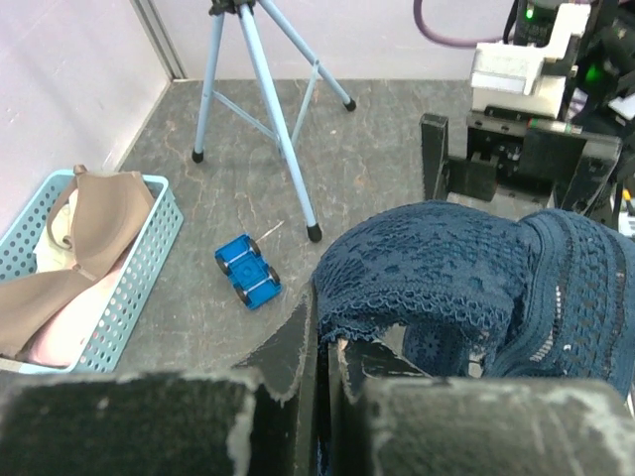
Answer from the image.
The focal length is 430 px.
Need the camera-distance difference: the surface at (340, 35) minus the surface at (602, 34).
468mm.
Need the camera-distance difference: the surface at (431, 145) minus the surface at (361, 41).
-466mm.
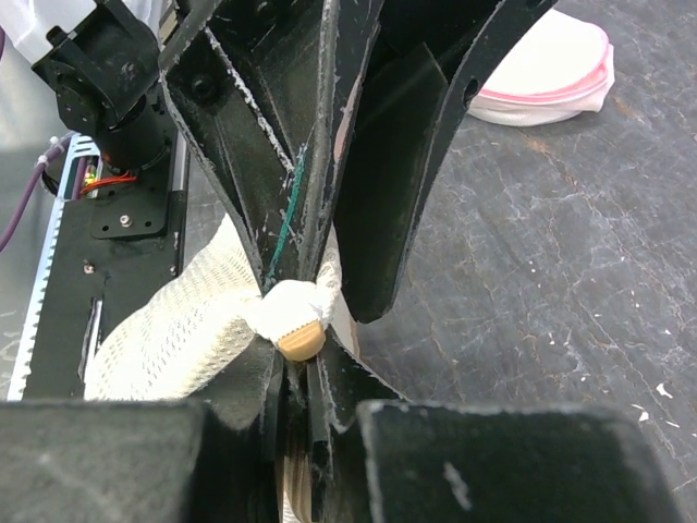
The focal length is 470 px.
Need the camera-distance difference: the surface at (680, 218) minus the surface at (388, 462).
388mm.
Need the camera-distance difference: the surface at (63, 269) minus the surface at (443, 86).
248mm.
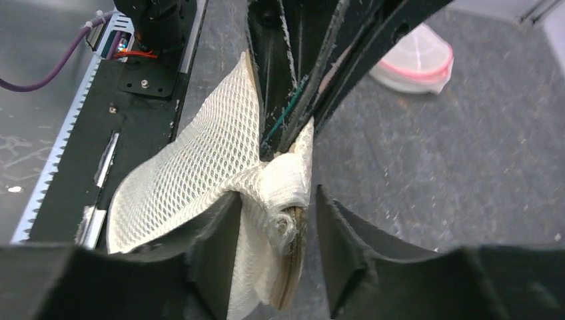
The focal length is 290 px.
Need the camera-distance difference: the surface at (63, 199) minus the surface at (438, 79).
-146mm.
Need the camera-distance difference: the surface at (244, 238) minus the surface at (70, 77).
-227mm.
